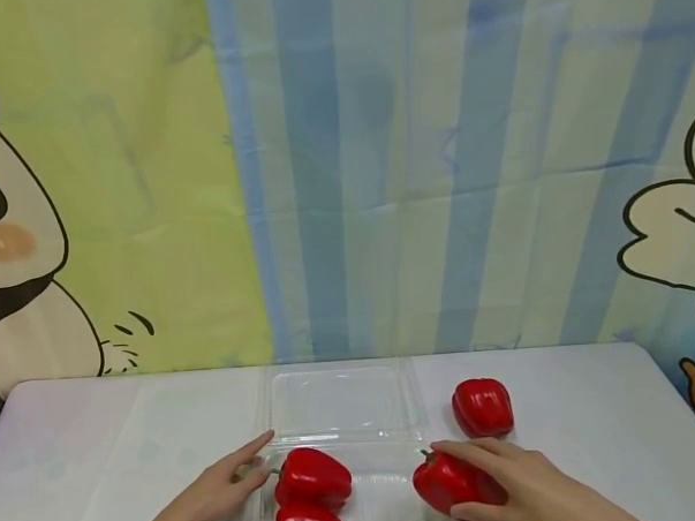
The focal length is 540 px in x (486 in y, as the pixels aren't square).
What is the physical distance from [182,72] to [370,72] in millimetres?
191

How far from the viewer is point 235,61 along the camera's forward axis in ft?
1.73

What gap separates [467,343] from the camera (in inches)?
34.89

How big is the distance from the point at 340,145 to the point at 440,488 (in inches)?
16.21

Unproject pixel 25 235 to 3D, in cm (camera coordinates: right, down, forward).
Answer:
(-41.4, -3.5, 63.9)

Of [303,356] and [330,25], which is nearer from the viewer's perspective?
[330,25]

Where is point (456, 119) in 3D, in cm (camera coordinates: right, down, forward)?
(11.5, -17.1, 61.3)

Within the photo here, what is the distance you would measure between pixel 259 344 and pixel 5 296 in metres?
0.38

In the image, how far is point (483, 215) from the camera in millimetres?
717

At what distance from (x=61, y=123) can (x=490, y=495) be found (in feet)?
2.00

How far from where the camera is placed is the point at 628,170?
0.71 meters

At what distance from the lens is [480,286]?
0.80m

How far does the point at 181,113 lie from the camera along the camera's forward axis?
0.56m

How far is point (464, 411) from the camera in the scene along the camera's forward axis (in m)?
0.76

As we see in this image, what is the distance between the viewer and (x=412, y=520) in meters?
0.68

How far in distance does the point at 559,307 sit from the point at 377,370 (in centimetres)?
28.5

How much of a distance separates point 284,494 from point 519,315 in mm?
442

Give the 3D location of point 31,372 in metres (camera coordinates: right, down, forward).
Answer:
(-0.520, 0.207, 0.824)

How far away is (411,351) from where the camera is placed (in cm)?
87.7
